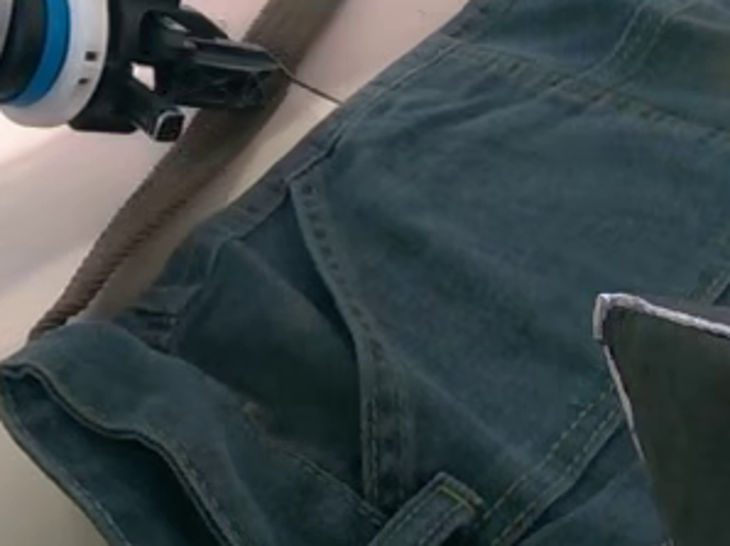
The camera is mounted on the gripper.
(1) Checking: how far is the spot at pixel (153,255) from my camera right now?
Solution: Approximately 33.2 cm.
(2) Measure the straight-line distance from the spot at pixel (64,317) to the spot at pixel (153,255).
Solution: Approximately 3.8 cm.
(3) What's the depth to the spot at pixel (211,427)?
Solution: About 26.6 cm.
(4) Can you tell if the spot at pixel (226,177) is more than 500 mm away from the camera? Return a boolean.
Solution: False
